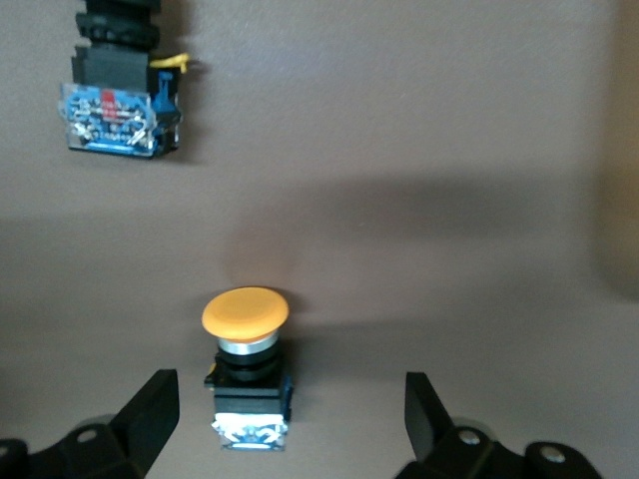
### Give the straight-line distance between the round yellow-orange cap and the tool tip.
0.037 metres

